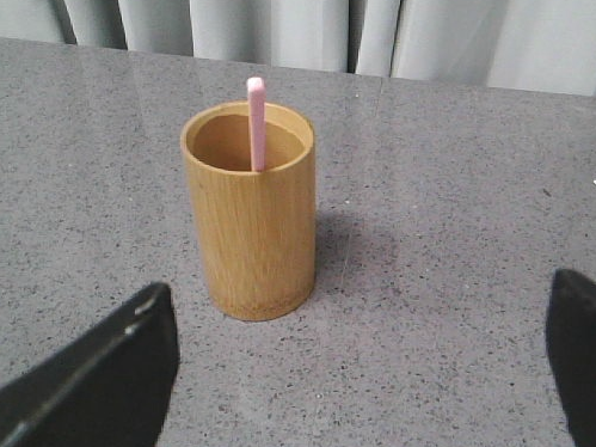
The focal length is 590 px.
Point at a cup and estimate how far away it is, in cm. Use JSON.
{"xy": [255, 218], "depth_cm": 34.6}
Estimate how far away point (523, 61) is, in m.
0.706
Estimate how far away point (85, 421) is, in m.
0.078
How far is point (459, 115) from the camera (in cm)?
63.7
